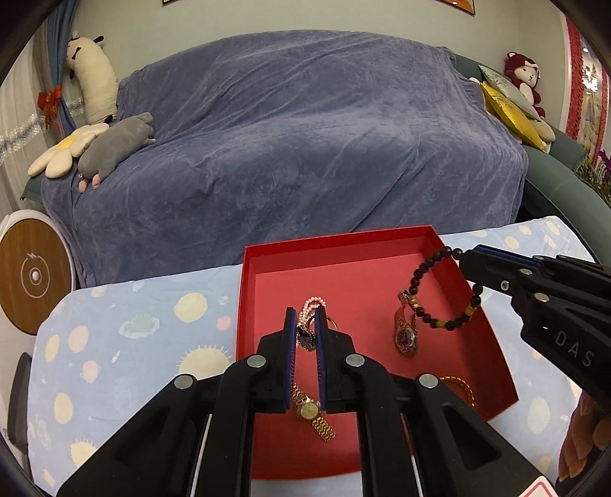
[INFO] the spot at pixel <493, 218> depth value: 79.7 cm
[INFO] camera depth of the spot at pixel <481, 329>: 18.6 cm
[INFO] Euclidean distance the spot at pixel <493, 218> to the spot at pixel <420, 249>: 84.1 cm
[INFO] depth to the spot at pixel <376, 150>: 67.1 cm
[INFO] the spot at pixel <437, 380> depth (from camera): 6.3 cm
[INFO] 3D dist the spot at pixel <437, 380> to the spot at pixel <322, 394>: 4.0 cm
[INFO] the spot at pixel <420, 249> distance from lens: 30.7 cm
[INFO] the spot at pixel <438, 401> depth estimate: 5.5 cm
